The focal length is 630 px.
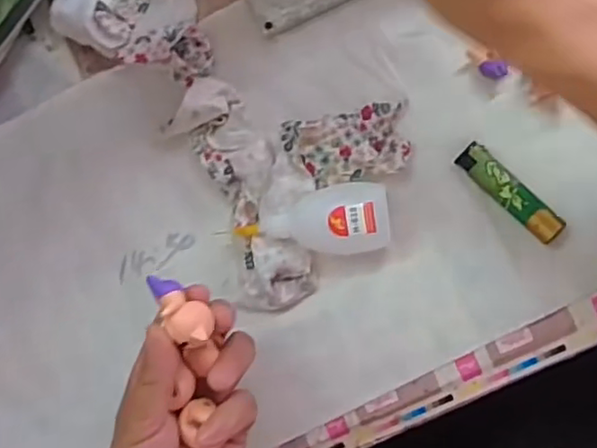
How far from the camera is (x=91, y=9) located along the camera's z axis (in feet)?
1.470

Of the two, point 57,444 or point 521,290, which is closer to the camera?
point 521,290

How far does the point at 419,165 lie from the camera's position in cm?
42.6

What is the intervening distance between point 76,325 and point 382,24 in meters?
0.306

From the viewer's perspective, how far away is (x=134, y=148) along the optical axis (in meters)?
0.460

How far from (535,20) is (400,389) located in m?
0.244

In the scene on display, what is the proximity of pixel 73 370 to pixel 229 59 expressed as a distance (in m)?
0.250

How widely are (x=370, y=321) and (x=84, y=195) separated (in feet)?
0.751

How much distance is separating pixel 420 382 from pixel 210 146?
8.54 inches

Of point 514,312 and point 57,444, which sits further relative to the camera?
point 57,444

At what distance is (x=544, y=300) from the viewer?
410mm

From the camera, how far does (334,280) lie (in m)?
0.433

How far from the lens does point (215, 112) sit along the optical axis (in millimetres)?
441

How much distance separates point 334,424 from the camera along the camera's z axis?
426 millimetres

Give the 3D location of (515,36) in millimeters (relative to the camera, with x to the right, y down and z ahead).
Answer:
(108, -93, 313)

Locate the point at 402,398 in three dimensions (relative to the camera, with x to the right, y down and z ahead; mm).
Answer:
(69, 116, 421)

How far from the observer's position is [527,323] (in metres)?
0.411

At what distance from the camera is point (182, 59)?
451mm

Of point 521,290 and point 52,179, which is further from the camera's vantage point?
point 52,179

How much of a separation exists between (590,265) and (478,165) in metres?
0.096

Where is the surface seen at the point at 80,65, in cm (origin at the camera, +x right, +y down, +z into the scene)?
(-16.2, -11.8, 47.5)
